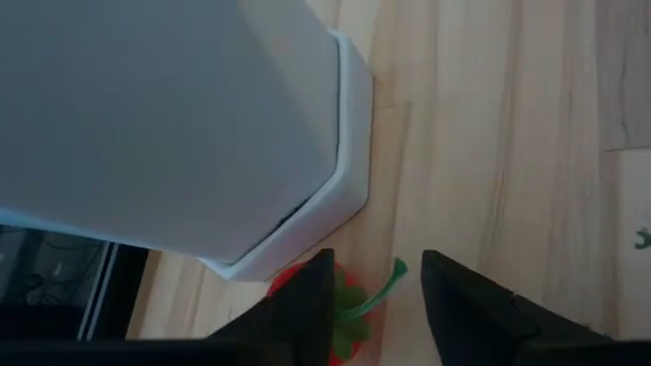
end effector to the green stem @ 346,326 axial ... 0.4 inches
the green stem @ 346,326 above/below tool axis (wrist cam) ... down 1.2 inches
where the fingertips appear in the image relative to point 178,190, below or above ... below
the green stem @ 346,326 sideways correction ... left 0.4 inches
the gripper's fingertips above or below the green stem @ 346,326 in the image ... above
